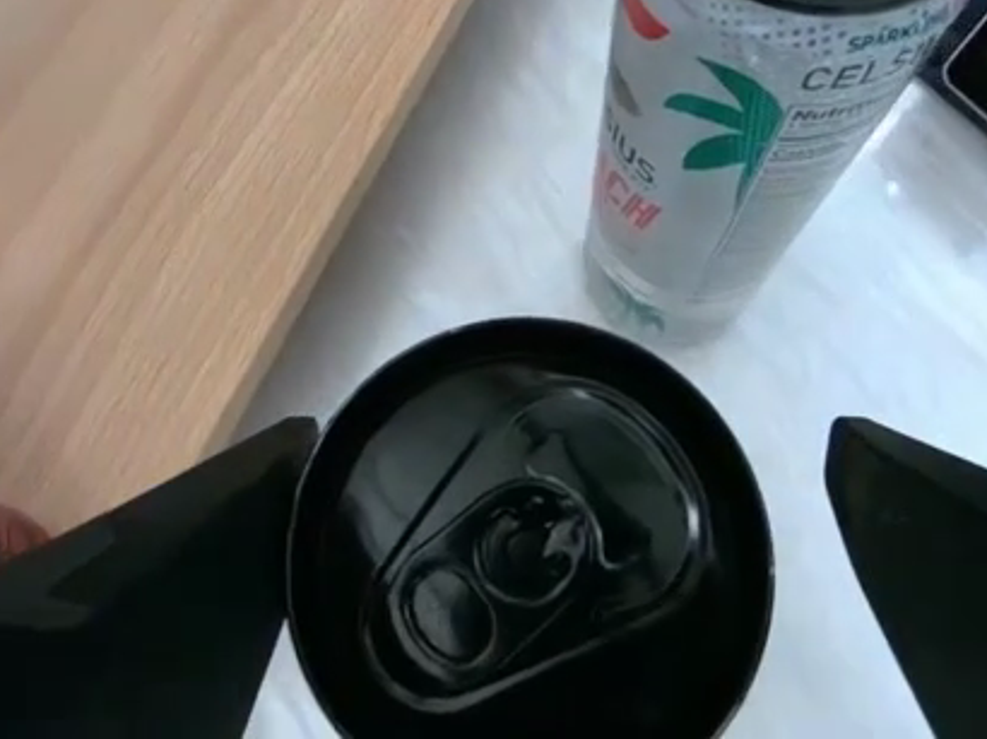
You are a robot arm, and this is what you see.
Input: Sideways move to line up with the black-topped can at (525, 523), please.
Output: 0.6 cm to the left
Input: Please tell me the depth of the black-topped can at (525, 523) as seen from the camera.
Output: About 9.2 cm
